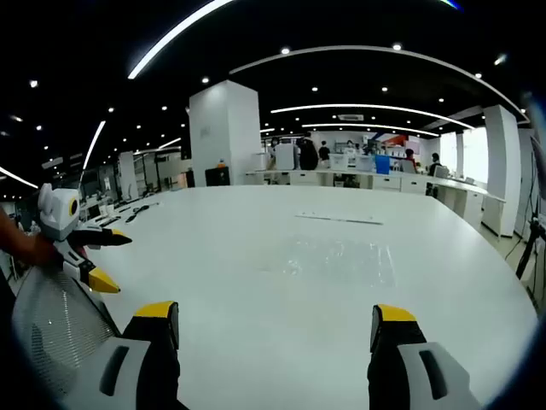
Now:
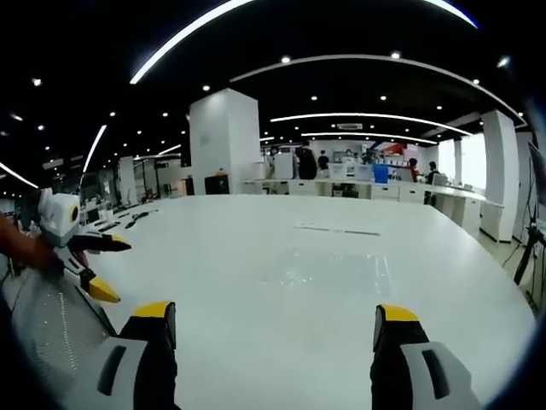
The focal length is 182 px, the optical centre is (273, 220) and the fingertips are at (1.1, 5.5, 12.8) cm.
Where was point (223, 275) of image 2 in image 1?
[225, 265]
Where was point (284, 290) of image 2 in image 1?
[285, 280]
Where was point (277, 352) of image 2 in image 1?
[278, 343]
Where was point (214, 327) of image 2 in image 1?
[215, 318]
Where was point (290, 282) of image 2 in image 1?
[292, 271]
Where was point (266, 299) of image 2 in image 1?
[268, 288]
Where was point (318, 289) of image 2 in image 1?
[320, 279]
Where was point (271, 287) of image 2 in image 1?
[272, 277]
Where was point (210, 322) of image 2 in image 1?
[211, 313]
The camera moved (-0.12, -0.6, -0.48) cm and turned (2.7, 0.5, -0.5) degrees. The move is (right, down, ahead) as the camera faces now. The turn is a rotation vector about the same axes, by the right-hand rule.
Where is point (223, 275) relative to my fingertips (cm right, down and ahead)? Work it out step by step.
Match in image 1: (225, 265)
Lens distortion: small
Without the rotation = (225, 265) rotated by (-2.7, -0.5, 0.5) degrees = (222, 274)
Shift in x = 222 - 223 = -1 px, too small to triangulate
Estimated depth ≈ 36.1 cm
Right of the camera ≈ -10.4 cm
Down from the camera ≈ 11.5 cm
From the fingertips = (right, down, depth) - fingertips = (-10.4, 11.5, 36.1) - (1.1, 5.5, 12.8) = (-11.5, 6.0, 23.3) cm
If I closed now, would that point be between the fingertips? no
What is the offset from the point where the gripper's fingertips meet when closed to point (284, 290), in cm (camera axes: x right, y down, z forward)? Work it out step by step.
Match in image 1: (285, 280)
Lens distortion: small
Without the rotation = (285, 280) rotated by (-2.7, -0.5, 0.5) degrees = (283, 290)
Shift in x = 283 - 284 = -1 px, too small to triangulate
Estimated depth ≈ 30.7 cm
Right of the camera ≈ 2.0 cm
Down from the camera ≈ 12.5 cm
From the fingertips = (right, down, depth) - fingertips = (2.0, 12.5, 30.7) - (1.1, 5.5, 12.8) = (0.9, 7.0, 17.9) cm
If I closed now, would that point be between the fingertips? no
